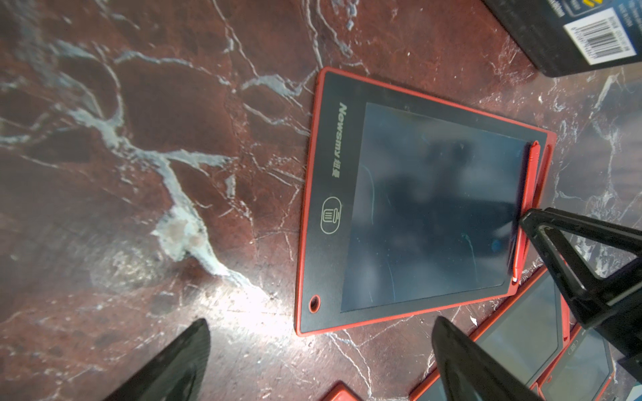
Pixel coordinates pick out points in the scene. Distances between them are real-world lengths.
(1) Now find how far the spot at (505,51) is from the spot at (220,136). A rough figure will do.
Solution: 20 cm
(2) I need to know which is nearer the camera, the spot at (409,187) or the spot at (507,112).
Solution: the spot at (409,187)
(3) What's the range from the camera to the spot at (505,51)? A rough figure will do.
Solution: 16 cm
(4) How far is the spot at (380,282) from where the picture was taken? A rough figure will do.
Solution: 15 cm
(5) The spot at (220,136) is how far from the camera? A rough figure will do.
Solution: 10 cm
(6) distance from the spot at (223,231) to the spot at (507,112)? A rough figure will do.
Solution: 22 cm
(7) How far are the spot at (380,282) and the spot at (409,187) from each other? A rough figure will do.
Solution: 6 cm
